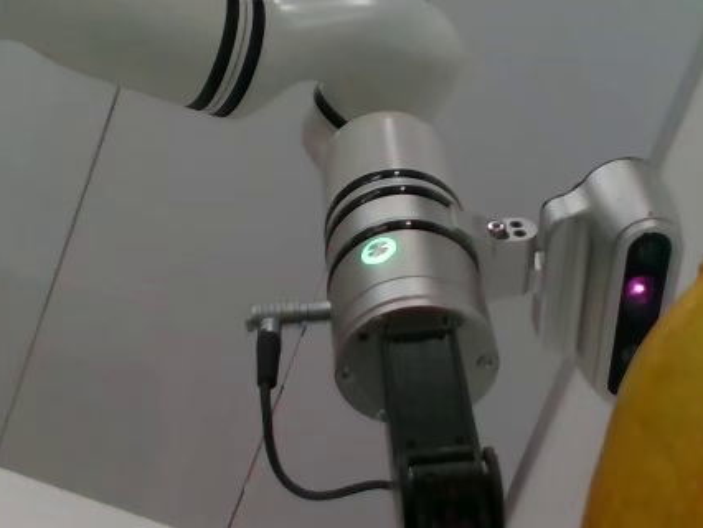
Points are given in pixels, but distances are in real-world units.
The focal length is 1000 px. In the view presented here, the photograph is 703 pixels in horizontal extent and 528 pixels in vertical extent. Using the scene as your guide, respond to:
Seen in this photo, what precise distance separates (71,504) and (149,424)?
0.85 meters

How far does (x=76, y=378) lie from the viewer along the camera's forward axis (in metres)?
1.60

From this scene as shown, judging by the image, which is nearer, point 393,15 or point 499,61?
point 393,15

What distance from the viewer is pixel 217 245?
1.49 metres

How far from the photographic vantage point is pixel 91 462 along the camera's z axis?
63.60 inches

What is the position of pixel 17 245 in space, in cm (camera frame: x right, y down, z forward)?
(-51.8, -3.0, 158.3)

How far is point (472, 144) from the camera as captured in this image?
134.3cm

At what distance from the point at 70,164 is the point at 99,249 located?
13.7cm

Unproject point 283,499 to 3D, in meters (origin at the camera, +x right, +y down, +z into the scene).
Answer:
(-0.101, 0.349, 1.496)

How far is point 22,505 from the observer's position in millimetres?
702

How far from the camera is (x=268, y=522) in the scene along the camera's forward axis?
4.956 ft

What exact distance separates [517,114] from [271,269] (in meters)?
0.43

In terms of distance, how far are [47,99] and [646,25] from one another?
876 millimetres

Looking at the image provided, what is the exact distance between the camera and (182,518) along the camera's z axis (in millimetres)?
1580

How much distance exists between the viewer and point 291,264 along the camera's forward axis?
146.6 centimetres

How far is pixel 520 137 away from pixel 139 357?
678 millimetres

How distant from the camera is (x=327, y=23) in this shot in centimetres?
43.3

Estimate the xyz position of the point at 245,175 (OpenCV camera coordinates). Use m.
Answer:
(-0.155, -0.129, 1.463)

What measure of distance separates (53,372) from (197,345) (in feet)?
0.82

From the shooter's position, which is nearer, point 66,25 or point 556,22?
point 66,25

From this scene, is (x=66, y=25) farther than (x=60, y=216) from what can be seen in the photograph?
No
